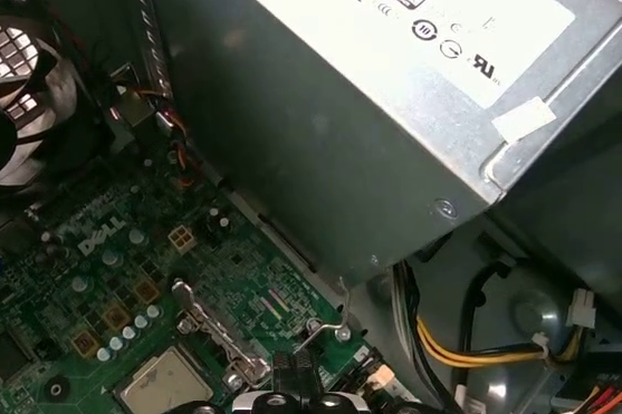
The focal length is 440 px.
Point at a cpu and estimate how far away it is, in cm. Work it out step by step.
Position in the image: (165, 387)
Edge pixels: (129, 411), (197, 368)
Size in pixels = √((197 − 129)² + (411 − 368)²) = 80 px
True size ≈ 3.6 cm
Distance = focal length × true size ÷ size in pixels = 440 × 3.6 ÷ 80 = 19.8 cm
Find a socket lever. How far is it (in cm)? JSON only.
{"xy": [321, 330], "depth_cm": 21.9}
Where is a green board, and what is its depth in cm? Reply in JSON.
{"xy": [243, 263], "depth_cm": 23.3}
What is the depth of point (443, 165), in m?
0.10
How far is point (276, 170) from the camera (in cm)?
18.6
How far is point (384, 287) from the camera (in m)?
0.24
